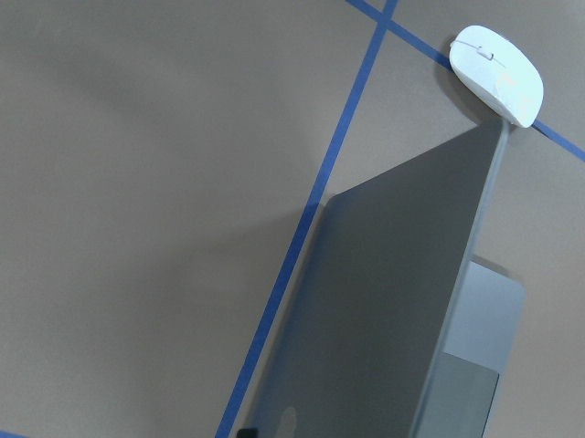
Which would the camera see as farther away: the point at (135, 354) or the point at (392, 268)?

the point at (135, 354)

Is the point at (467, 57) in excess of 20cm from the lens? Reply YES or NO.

YES

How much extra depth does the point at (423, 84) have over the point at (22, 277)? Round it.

11cm

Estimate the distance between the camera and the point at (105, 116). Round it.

29cm

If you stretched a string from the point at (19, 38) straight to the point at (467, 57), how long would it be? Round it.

35cm

